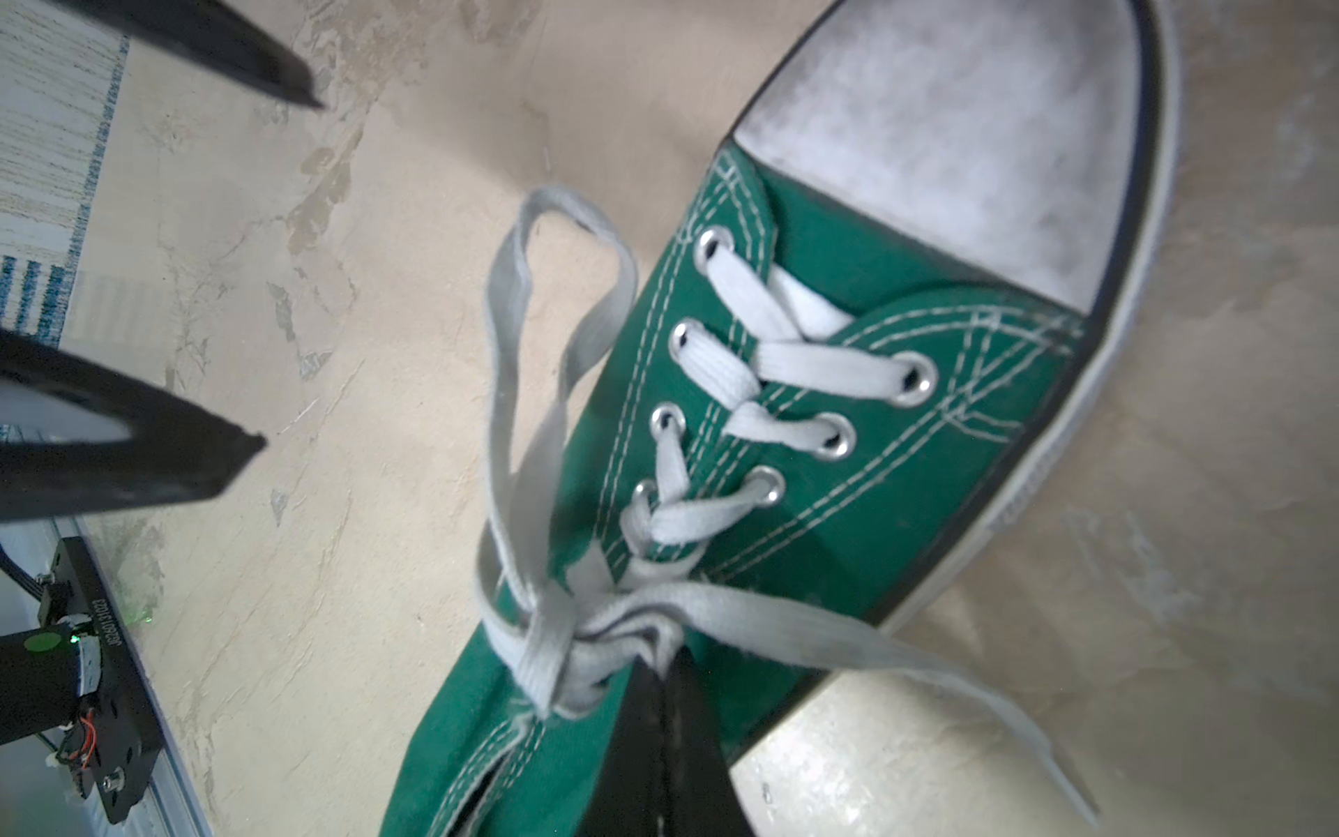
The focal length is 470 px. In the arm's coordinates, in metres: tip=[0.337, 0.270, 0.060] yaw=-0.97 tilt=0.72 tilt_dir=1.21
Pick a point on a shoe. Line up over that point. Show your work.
Shoe: pixel (867, 338)
Where the gripper would land: (726, 617)
Error right in the picture ≈ 0.041 m
Error up in the picture ≈ 0.060 m
Picture right, in the arm's axes = (cos(yaw), sin(yaw)) = (cos(-0.97), sin(-0.97)) = (0.565, -0.825)
Picture up, in the arm's axes = (-sin(yaw), cos(yaw)) = (0.825, 0.565)
Move = error right · picture right + error up · picture up = 0.041 · (0.565, -0.825) + 0.060 · (0.825, 0.565) = (0.073, 0.000) m
Goal = tip + move = (0.337, 0.270) + (0.073, 0.000) = (0.410, 0.270) m
Length of the move = √(0.073² + 0.000²) = 0.073 m
Lined up to begin with (within 0.02 m)? 0.073 ≥ 0.02, so no
